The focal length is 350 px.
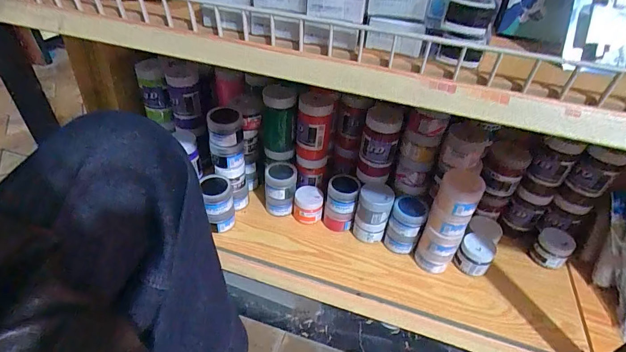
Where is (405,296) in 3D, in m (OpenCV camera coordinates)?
(0.154, 0.200, 0.588)

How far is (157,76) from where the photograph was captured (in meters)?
0.682

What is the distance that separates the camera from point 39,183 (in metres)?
0.290

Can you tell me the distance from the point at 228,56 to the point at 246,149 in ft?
1.154

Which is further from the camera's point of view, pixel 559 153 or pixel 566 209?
pixel 566 209

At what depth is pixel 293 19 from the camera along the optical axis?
35.8cm

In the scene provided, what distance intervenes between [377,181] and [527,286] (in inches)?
12.36

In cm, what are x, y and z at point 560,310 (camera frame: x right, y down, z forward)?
(40.4, 21.9, 57.8)

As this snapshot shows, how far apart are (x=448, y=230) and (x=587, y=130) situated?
0.942ft

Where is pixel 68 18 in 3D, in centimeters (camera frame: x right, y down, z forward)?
(-29.4, -18.9, 42.6)

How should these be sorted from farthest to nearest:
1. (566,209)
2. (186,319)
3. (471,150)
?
(566,209) → (471,150) → (186,319)

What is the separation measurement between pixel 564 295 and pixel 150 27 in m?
0.739

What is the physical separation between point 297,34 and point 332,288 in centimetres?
41.6

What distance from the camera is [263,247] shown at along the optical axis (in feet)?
2.150

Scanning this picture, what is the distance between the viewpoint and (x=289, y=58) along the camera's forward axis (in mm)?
368

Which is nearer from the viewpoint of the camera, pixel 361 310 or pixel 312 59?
pixel 312 59

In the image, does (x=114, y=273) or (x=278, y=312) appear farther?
(x=278, y=312)

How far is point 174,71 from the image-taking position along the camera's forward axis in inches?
26.22

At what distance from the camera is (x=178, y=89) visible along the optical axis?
0.694m

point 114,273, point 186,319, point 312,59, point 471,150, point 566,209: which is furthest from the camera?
point 566,209

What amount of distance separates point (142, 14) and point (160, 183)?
213 millimetres

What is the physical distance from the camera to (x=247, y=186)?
71.3 centimetres

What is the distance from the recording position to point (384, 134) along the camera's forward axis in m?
0.580
